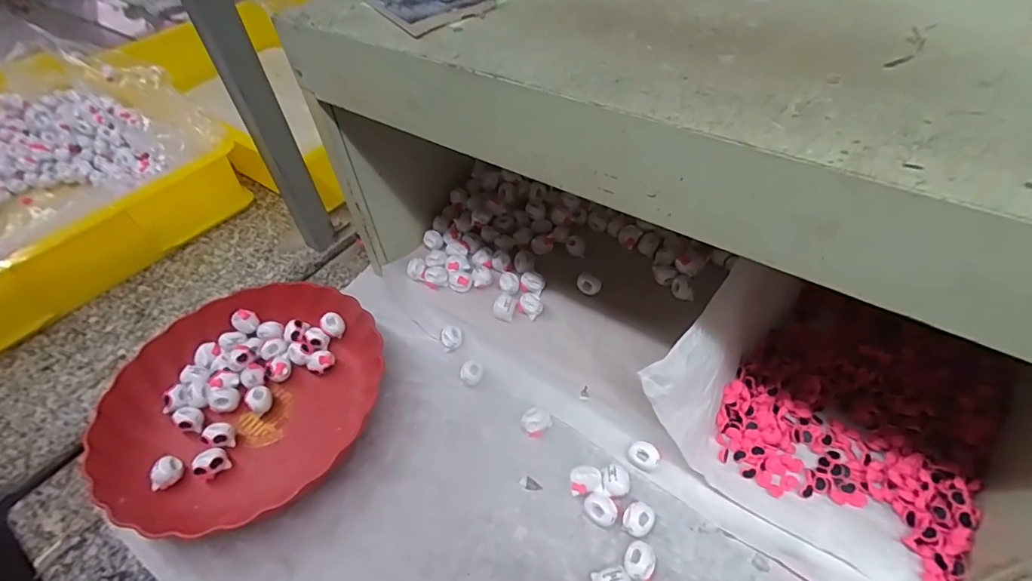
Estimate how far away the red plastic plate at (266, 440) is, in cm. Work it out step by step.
Endpoints: (105, 516), (369, 311)
Real size ≈ 30.7 cm
Apparent size = sqrt((369 - 105)^2 + (516 - 311)^2) = 334 px
Focal length ≈ 500 px
Distance = focal length * real size / apparent size = 500 * 30.7 / 334 = 46.0 cm
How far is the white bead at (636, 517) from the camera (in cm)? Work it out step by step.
Endpoints: (638, 501), (638, 537)
Real size ≈ 2.8 cm
Apparent size = 537 - 501 = 36 px
Distance = focal length * real size / apparent size = 500 * 2.8 / 36 = 38.9 cm
